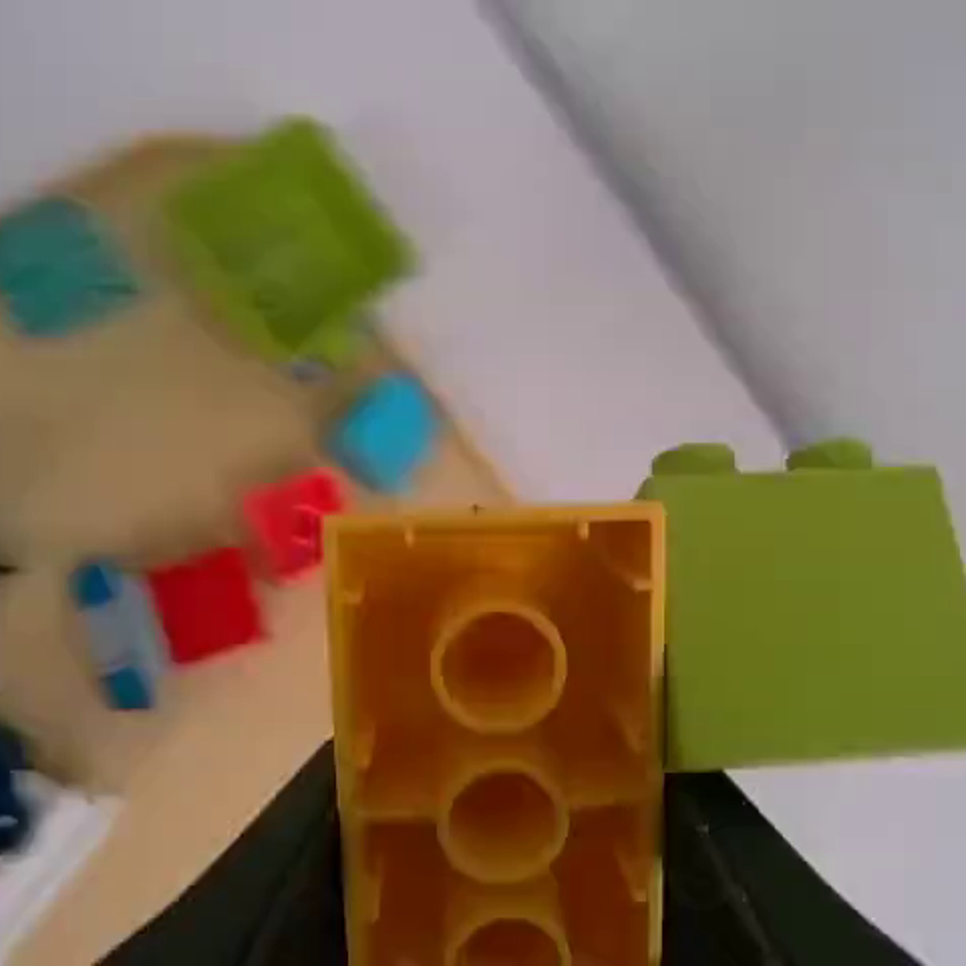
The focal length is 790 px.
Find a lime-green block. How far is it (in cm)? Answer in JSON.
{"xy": [822, 622], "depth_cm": 7.8}
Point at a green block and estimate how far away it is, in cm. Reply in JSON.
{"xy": [280, 236], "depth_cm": 26.5}
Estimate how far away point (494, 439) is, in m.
0.336
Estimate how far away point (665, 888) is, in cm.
8.0
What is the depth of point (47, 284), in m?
0.248
